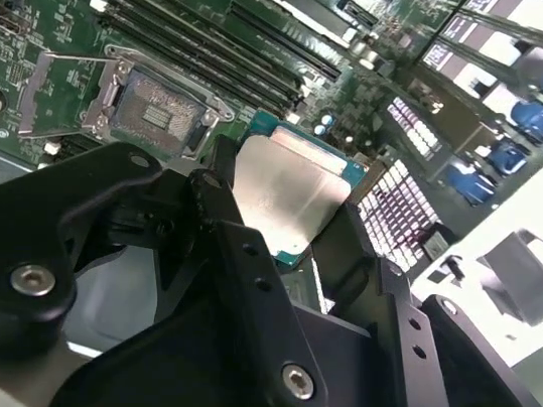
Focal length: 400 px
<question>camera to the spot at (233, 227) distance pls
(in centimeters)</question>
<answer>9.1 cm</answer>
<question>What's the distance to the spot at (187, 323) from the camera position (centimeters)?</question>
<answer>7.3 cm</answer>
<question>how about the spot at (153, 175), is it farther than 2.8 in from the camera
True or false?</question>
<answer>True</answer>
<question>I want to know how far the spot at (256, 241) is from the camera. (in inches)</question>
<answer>3.6 in</answer>
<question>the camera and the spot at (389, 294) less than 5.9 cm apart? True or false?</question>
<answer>False</answer>
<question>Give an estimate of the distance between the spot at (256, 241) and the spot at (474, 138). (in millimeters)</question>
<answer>164 mm</answer>
